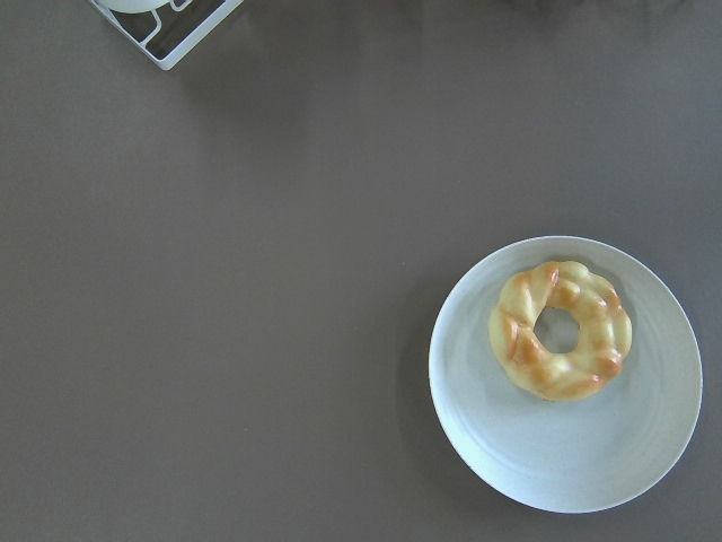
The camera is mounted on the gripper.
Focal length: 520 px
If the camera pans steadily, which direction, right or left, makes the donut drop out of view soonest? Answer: left
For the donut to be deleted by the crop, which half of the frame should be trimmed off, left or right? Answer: right
